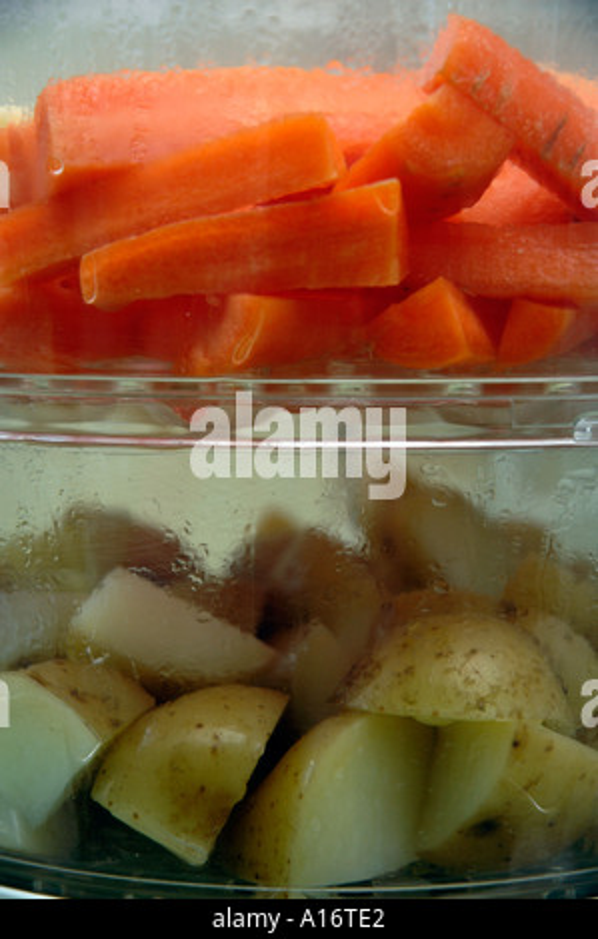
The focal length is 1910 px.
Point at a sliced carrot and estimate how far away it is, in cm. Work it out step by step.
Pixel: (205, 110)
Edge pixels: (41, 130), (421, 90)
Apparent size = √((421 − 41)² + (130 − 90)²) = 382 px
True size ≈ 8.5 cm
Depth = focal length × true size / apparent size = 1910 × 8.5 / 382 = 42.5 cm
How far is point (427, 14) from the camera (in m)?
0.419
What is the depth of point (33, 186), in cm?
43.5
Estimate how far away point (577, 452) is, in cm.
43.9
